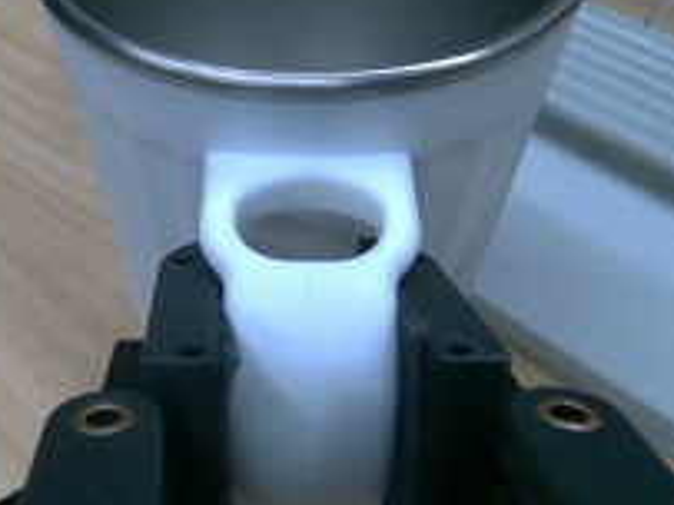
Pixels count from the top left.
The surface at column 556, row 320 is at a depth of 0.225 m.
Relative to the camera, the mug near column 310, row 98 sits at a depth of 0.088 m.
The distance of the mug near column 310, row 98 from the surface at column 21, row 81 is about 0.238 m.
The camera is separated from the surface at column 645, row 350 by 0.221 m.
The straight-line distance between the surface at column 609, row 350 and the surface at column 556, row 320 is 0.016 m.
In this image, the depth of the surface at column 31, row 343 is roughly 0.214 m.
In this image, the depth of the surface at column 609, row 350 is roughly 0.220 m.
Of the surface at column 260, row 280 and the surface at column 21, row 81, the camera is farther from the surface at column 21, row 81.
